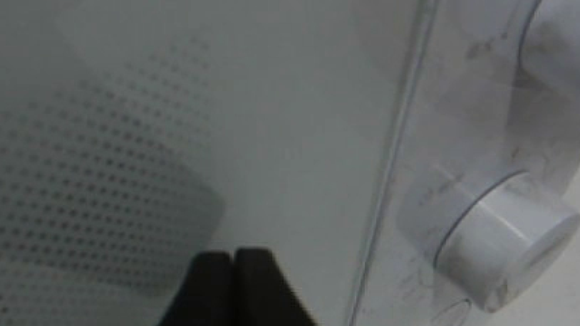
The round white knob at pixel (513, 232) is roughly 34 mm across.
